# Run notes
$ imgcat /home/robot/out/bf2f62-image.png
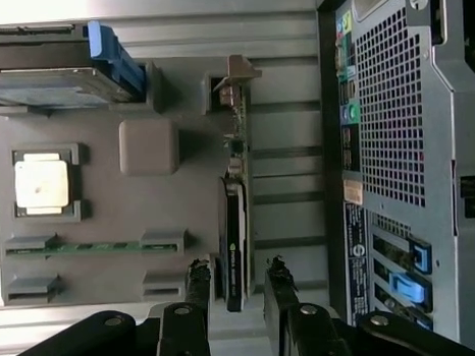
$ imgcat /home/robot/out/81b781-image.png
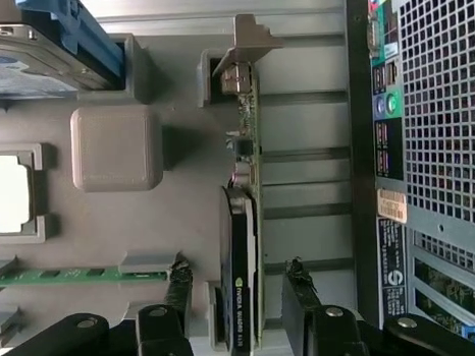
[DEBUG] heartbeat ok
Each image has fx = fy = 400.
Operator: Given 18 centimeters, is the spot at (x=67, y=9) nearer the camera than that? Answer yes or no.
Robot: Yes
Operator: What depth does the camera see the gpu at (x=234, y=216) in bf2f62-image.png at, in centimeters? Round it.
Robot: 27 centimeters
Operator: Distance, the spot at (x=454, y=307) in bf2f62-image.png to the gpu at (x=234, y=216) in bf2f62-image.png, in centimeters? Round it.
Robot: 13 centimeters
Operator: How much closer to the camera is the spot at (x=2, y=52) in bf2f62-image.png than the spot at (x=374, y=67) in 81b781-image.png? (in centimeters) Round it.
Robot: 8 centimeters
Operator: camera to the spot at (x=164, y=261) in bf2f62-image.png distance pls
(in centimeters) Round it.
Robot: 35 centimeters
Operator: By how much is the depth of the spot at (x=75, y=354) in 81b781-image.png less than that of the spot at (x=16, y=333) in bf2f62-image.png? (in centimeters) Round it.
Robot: 26 centimeters
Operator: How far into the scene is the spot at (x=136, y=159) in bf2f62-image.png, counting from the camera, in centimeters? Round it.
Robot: 20 centimeters
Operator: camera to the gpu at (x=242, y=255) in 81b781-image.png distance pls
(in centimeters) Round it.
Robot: 20 centimeters
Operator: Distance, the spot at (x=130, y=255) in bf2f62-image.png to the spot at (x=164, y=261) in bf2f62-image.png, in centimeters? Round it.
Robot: 3 centimeters
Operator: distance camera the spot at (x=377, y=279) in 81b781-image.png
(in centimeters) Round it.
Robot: 28 centimeters
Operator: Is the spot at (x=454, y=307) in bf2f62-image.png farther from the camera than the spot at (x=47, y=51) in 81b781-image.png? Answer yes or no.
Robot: Yes
